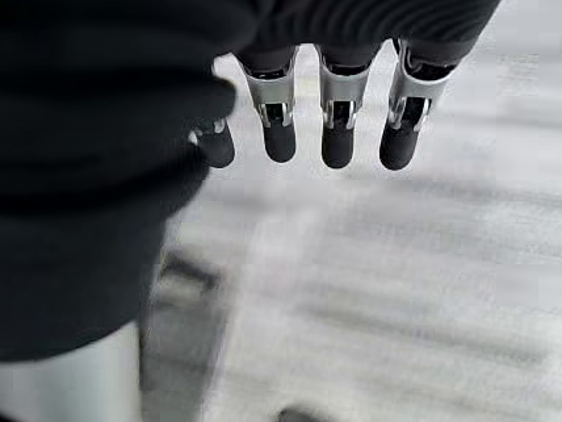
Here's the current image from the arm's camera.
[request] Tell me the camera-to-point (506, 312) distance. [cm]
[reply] 51.5 cm.
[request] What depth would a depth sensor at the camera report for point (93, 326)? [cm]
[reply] 6.1 cm.
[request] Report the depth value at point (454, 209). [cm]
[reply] 57.3 cm.
